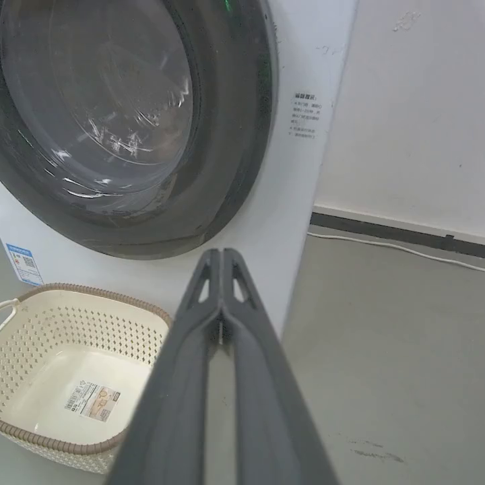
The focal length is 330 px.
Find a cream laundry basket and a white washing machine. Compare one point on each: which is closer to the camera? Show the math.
Cream laundry basket: pixel (48, 382), depth ≈ 59.2 cm
White washing machine: pixel (141, 106), depth ≈ 45.4 cm
Compare the depths: 45.4 < 59.2
Answer: white washing machine
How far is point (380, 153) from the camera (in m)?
0.851
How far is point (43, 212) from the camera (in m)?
0.534
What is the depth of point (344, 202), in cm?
96.2
